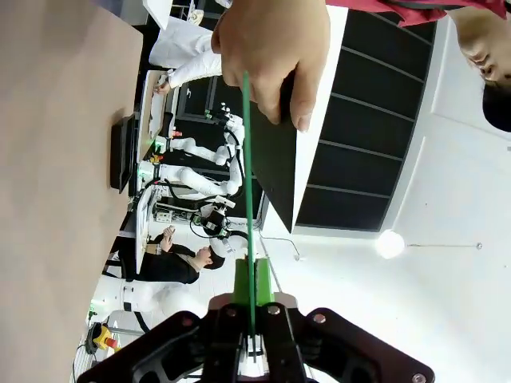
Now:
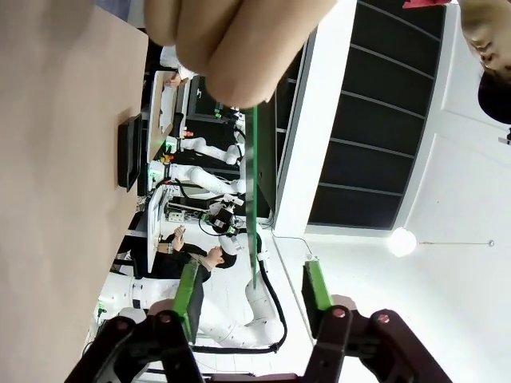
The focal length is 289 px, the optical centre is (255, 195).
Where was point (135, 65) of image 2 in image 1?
[130, 64]
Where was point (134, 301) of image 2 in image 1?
[125, 303]
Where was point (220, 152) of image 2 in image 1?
[210, 153]
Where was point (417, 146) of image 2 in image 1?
[405, 149]
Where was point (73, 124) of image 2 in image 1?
[69, 124]
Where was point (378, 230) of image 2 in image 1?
[366, 232]
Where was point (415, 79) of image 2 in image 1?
[405, 82]
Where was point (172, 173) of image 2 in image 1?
[162, 174]
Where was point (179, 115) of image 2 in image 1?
[168, 114]
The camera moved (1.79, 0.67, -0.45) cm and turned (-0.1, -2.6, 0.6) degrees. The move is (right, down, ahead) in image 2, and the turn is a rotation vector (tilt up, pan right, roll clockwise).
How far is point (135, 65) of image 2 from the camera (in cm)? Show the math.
Match in image 1: (130, 64)
Lens distortion: too large to triangulate
Estimated depth ≈ 65.6 cm
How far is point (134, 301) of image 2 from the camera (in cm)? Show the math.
Match in image 1: (125, 303)
Lens distortion: too large to triangulate
Estimated depth ≈ 86.8 cm
